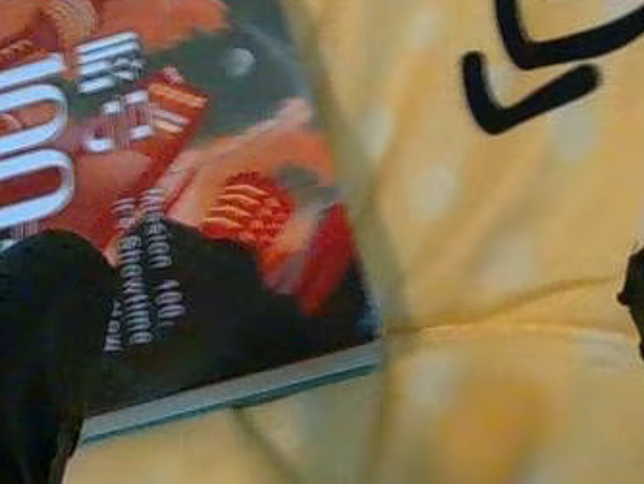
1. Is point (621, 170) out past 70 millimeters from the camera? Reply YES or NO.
YES.
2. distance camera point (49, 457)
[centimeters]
7.6 centimeters.
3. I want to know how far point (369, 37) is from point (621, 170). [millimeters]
64 millimeters.
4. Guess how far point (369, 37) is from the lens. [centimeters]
17.8 centimeters.
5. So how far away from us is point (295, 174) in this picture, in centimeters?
15.6 centimeters.
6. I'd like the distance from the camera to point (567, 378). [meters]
0.143 meters.
